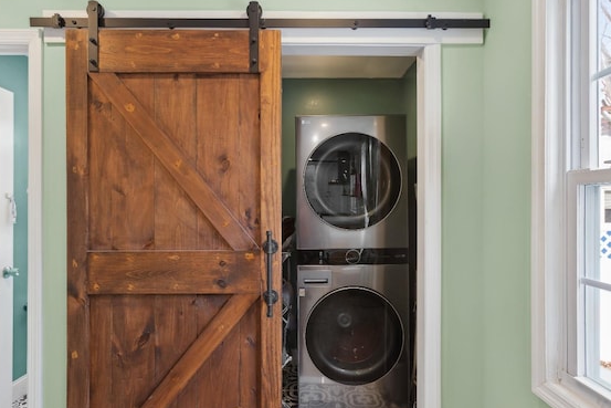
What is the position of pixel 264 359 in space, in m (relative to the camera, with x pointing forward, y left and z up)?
(1.64, 0.18, -0.69)

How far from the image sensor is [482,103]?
178cm

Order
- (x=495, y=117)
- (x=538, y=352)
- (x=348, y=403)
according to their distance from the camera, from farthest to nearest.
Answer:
(x=348, y=403)
(x=495, y=117)
(x=538, y=352)

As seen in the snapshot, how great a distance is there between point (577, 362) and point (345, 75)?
2.62m

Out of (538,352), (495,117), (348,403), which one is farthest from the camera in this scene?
(348,403)

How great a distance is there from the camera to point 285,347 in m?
2.70

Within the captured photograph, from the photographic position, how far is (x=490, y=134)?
170 centimetres

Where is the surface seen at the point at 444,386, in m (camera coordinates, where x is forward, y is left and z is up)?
(1.74, -0.66, -0.87)

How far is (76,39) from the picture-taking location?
5.61 ft

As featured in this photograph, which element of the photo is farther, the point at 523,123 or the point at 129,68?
the point at 129,68

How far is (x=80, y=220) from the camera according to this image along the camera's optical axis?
5.52 feet

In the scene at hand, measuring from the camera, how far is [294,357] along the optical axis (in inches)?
113

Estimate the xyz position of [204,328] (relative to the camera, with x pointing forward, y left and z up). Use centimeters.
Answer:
(167, 44, -55)

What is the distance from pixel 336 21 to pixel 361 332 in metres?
1.81

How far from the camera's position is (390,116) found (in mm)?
2417

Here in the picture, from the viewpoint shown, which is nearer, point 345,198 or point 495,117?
point 495,117

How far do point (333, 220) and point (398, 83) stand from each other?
5.09ft

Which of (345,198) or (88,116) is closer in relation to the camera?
(88,116)

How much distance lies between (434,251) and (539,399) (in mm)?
696

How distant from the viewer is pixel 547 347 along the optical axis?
127cm

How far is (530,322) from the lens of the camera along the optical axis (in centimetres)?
136

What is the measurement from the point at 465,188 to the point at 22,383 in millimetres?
3244

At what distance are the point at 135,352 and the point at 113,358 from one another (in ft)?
0.33
